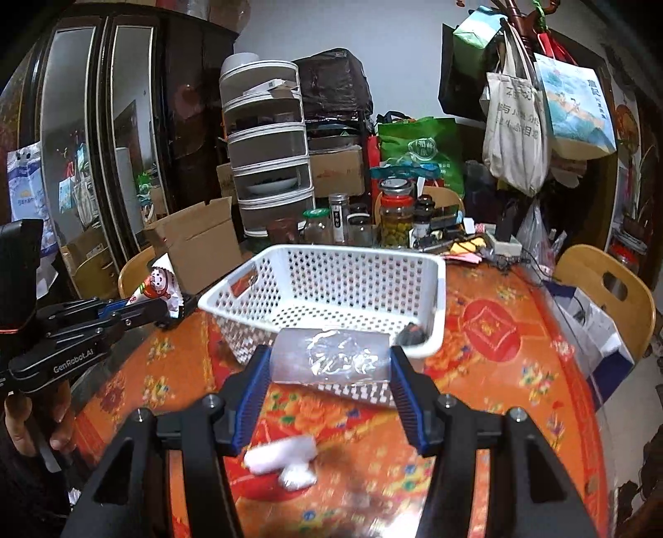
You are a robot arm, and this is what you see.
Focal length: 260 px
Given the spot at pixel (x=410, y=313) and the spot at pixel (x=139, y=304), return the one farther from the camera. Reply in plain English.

It would be the spot at pixel (x=410, y=313).

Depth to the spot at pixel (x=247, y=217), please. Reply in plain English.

That's 72.7 cm.

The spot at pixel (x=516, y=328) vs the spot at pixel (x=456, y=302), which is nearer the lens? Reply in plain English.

The spot at pixel (x=516, y=328), it seems.

